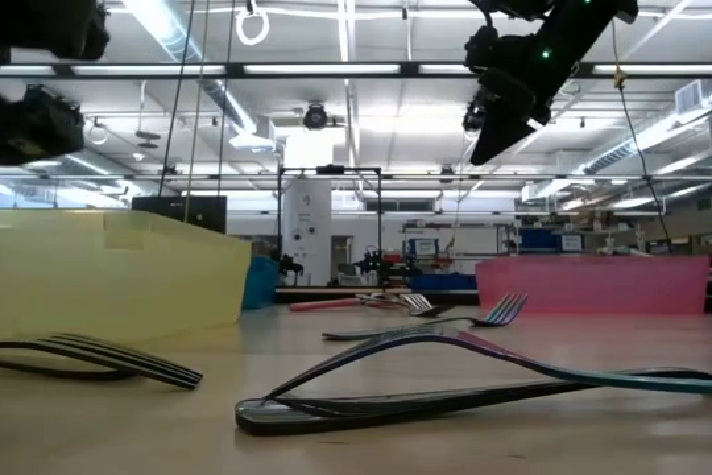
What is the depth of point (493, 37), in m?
0.456
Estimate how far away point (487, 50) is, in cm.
46.1
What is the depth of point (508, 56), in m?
0.467
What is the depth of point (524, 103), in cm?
40.5
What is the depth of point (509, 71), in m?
0.410
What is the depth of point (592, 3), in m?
0.423
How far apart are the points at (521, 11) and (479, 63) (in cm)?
6.6
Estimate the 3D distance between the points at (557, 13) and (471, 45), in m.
0.088
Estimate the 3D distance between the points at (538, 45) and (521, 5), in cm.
4.8
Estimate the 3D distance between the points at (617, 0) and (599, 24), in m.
0.024
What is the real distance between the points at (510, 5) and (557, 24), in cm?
5.8
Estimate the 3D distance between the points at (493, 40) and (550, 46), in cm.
5.7
